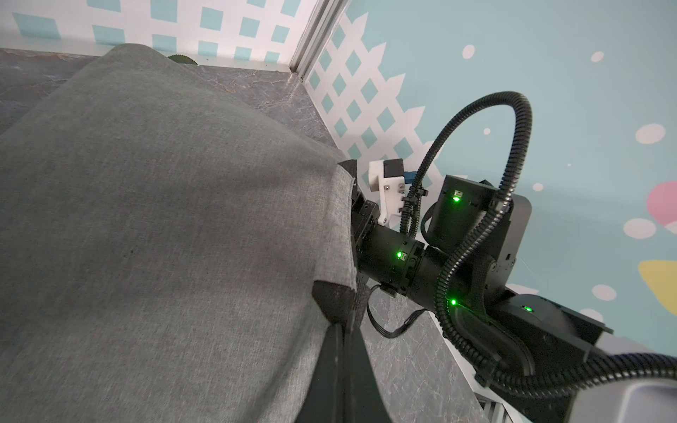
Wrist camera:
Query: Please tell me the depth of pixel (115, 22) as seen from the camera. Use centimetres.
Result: 30.4 cm
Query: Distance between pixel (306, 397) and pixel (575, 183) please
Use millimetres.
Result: 374 mm
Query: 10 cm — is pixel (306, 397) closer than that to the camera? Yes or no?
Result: Yes
